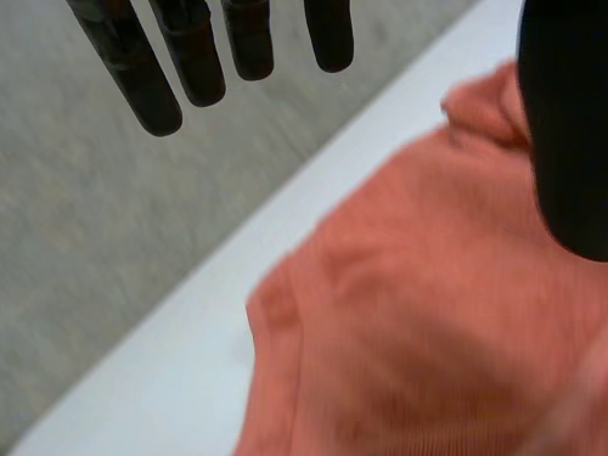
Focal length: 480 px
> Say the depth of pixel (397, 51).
728 millimetres from the camera.
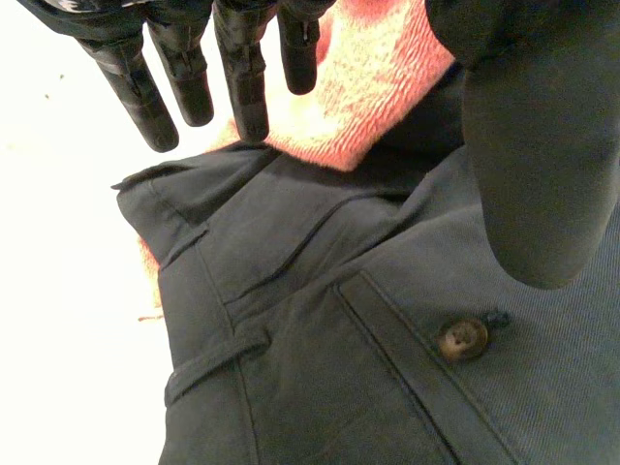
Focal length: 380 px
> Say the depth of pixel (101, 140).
630 millimetres from the camera.
